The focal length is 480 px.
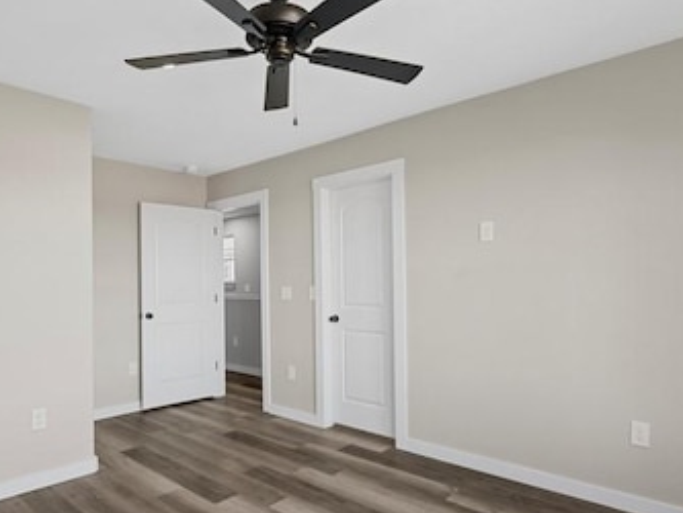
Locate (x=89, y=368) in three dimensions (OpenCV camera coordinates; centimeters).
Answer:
(-165, 74, 294)

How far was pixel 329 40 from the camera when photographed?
237cm

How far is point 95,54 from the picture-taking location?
239cm

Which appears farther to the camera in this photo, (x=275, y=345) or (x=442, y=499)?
(x=275, y=345)

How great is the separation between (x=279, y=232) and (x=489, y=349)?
216cm

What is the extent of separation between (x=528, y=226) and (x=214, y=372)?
11.3 ft

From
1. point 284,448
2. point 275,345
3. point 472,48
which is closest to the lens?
point 472,48

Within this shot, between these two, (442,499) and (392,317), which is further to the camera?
(392,317)

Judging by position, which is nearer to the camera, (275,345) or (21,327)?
(21,327)

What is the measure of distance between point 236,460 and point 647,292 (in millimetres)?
2642

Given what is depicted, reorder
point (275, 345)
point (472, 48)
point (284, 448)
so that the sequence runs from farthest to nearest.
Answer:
1. point (275, 345)
2. point (284, 448)
3. point (472, 48)

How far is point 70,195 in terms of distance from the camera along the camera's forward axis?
2.91m

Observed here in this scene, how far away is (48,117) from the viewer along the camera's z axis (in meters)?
2.85

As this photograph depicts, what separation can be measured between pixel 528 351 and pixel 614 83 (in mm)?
1533

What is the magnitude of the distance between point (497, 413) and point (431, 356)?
0.56 meters

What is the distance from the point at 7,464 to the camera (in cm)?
254

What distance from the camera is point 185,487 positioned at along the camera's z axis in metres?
2.69

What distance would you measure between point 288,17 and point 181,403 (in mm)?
3985

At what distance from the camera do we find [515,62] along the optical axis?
2705 millimetres

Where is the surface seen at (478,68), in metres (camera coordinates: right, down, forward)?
(0.74, -1.02, 2.76)

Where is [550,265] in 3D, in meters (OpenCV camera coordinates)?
(1.19, 0.07, 2.85)

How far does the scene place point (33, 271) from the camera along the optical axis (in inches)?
107

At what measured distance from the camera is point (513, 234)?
3.00 metres
